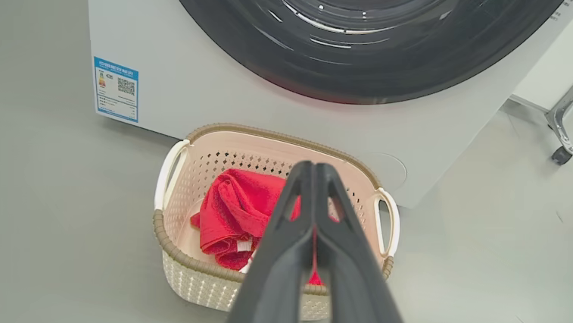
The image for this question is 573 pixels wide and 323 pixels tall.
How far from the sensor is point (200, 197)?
0.530 metres

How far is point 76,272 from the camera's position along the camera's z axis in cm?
47.4

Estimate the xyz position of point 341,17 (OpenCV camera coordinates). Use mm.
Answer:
(71, -181, 454)

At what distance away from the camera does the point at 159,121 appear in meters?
0.612

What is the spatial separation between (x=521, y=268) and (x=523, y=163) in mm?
397

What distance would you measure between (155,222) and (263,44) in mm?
235

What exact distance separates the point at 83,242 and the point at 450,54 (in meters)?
0.514

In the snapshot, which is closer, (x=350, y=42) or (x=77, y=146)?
(x=350, y=42)

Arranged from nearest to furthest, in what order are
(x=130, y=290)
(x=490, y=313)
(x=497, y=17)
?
(x=497, y=17) → (x=130, y=290) → (x=490, y=313)

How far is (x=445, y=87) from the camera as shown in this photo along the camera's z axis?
441mm

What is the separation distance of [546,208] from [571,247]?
109 millimetres

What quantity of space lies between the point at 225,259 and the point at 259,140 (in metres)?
0.165

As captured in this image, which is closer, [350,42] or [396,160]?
[350,42]

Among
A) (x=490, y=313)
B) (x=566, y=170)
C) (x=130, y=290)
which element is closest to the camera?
(x=130, y=290)

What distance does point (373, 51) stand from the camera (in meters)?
0.432

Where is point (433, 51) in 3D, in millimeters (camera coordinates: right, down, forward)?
(174, -129, 414)

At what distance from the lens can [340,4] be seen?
18.02 inches

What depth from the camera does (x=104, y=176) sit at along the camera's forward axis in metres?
0.574

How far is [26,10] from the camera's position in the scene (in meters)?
0.769

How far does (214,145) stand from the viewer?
514 mm

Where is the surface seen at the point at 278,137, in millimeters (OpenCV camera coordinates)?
(-10, -33, 535)

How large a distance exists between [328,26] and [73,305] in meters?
0.445

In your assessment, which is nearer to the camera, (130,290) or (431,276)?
(130,290)
